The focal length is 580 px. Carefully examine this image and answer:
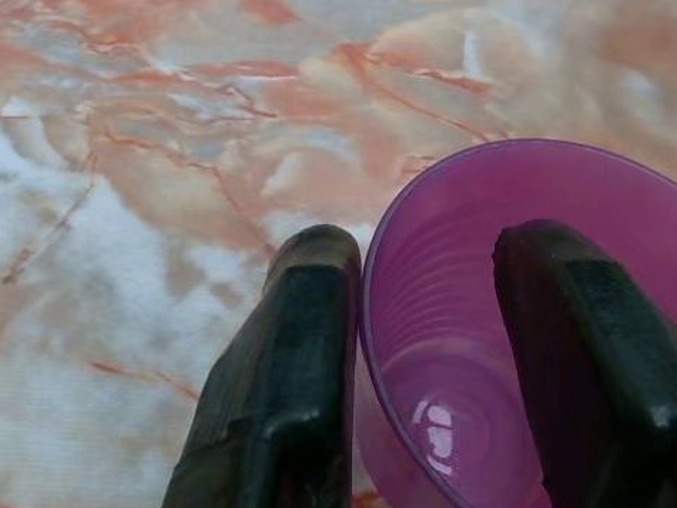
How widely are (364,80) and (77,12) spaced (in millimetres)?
128

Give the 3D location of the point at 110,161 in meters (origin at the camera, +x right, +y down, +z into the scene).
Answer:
(-0.081, -0.033, 0.203)

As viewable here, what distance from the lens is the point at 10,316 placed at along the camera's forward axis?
171 mm

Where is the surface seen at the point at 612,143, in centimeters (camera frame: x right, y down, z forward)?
(11.3, -4.5, 23.1)

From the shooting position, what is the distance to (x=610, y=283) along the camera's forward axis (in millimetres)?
71

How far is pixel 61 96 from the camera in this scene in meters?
0.218

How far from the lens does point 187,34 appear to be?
242 mm

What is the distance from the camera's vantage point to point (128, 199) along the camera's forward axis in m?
0.196

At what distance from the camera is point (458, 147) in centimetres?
22.2

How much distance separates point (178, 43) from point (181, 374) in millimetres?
145

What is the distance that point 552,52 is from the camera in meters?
0.257

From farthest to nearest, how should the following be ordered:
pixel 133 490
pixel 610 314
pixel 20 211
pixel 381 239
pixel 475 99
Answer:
pixel 475 99 > pixel 20 211 > pixel 133 490 > pixel 381 239 > pixel 610 314

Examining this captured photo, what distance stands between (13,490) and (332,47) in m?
0.196

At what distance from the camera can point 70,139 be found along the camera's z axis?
8.17 inches

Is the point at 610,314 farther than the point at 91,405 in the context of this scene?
No

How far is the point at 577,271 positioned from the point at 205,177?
155 millimetres

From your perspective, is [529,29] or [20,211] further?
[529,29]
